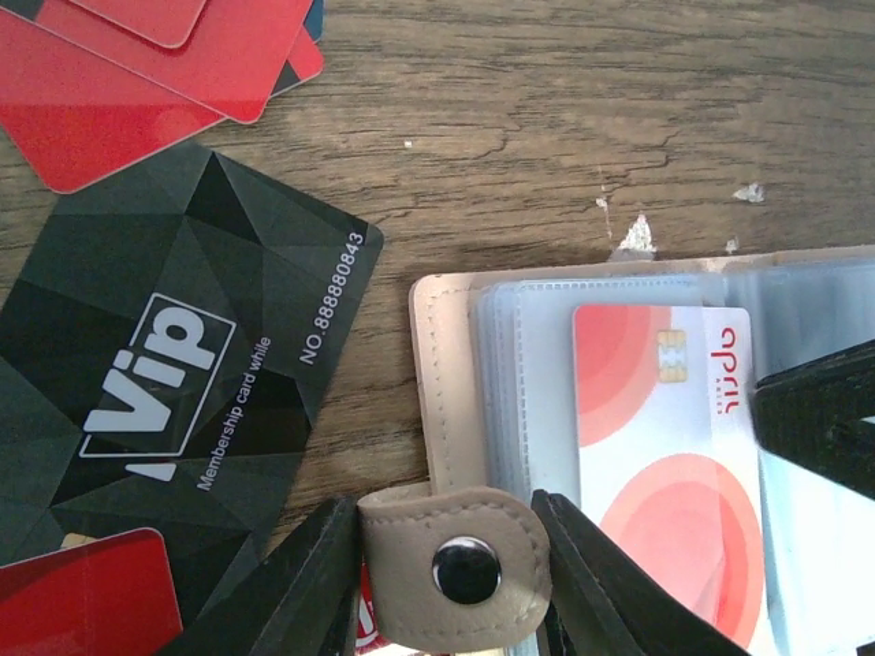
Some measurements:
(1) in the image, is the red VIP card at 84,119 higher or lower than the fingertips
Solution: In the image, the red VIP card at 84,119 appears higher than the fingertips.
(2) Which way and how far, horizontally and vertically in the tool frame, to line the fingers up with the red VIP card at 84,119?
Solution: To center the red VIP card at 84,119 on the tool axis, the gripper moves 6.2 centimetres left and 6.6 centimetres up.
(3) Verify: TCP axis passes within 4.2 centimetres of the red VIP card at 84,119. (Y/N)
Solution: N.
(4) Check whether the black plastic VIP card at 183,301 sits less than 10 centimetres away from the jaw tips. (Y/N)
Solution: Y.
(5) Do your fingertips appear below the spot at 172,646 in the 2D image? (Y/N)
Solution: N.
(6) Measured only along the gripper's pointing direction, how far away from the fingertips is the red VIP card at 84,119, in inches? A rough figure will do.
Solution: In the pointing direction, the distance still to close between the jaws and the red VIP card at 84,119 is 1 inch.
